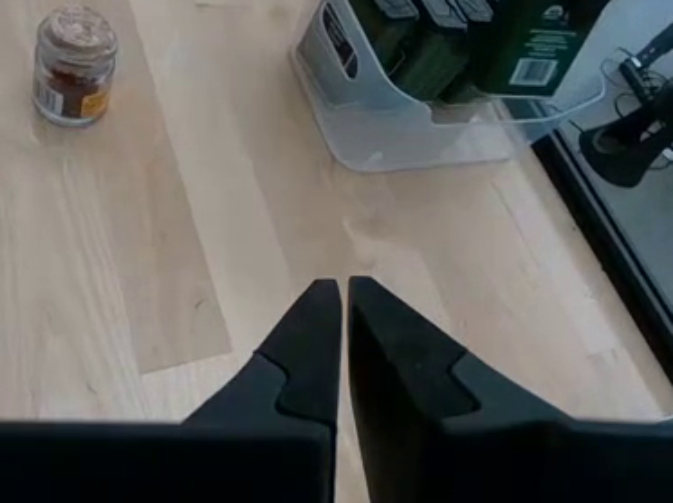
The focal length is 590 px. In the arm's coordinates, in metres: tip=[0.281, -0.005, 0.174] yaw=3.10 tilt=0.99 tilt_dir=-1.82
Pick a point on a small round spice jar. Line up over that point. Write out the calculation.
Small round spice jar: at (74, 67)
Where the gripper would land: (180, 470)
Gap right in the image: about -0.081 m
Gap up in the image: about 0.173 m
Image right, in the arm's axes = (cos(yaw), sin(yaw)) = (cos(3.10), sin(3.10)) = (-0.999, 0.042)
Image up, in the arm's axes = (-sin(yaw), cos(yaw)) = (-0.042, -0.999)
Move = gap right * image right + gap up * image up = -0.081 * (-0.999, 0.042) + 0.173 * (-0.042, -0.999) = (0.074, -0.176) m
Target = tip + move = (0.281, -0.005) + (0.074, -0.176) = (0.355, -0.181) m
Distance to move = sqrt(0.074^2 + (-0.176)^2) = 0.191 m
Lined up before the move (within 0.02 m)? 0.191 >= 0.02, so no
